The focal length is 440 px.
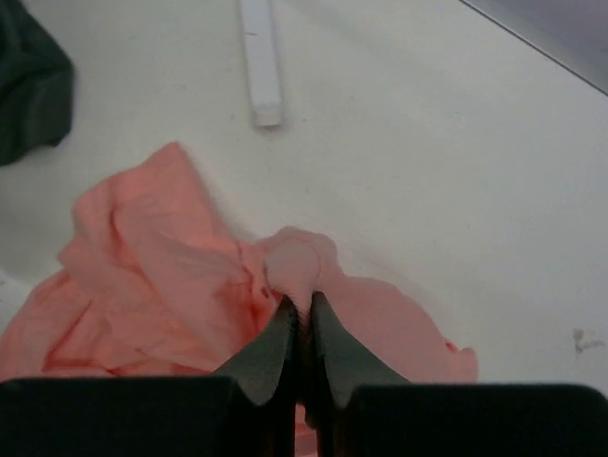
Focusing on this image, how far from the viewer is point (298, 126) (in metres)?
0.453

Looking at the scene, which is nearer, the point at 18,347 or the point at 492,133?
the point at 18,347

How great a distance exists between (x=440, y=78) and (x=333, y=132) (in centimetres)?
13.4

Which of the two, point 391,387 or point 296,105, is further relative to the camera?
point 296,105

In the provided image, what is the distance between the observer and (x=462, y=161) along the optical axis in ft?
1.512

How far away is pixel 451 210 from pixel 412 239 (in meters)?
0.052

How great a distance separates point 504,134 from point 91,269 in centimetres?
43.3

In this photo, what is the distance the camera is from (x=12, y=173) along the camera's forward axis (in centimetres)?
42.6

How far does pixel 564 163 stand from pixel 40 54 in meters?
0.547

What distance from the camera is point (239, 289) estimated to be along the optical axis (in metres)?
0.376

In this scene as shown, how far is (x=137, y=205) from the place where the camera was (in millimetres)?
396

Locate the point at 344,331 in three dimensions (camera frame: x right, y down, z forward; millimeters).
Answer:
(10, 24, 103)

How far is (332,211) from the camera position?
44.4 cm

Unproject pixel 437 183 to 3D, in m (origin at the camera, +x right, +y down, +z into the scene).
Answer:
(0.139, -0.047, 0.456)

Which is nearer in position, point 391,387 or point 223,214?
point 391,387

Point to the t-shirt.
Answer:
(300, 264)

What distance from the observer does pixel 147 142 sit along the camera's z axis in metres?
0.440

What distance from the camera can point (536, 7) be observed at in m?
0.481
